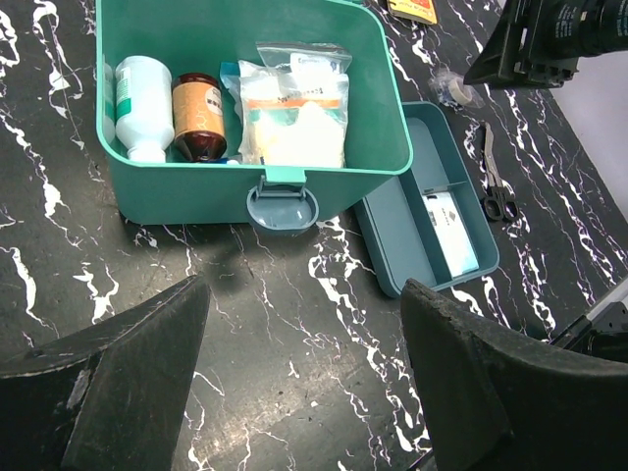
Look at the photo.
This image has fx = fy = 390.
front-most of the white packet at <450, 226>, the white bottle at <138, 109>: The white bottle.
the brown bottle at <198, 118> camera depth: 32 cm.
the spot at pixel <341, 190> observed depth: 30 cm.
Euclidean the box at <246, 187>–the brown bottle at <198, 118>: 10 cm.
